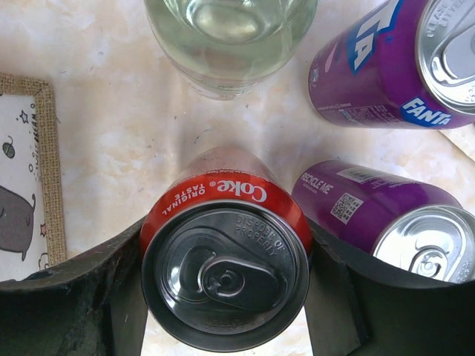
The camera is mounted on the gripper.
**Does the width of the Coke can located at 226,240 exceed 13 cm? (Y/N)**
N

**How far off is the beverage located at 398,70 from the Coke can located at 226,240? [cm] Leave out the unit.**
9.2

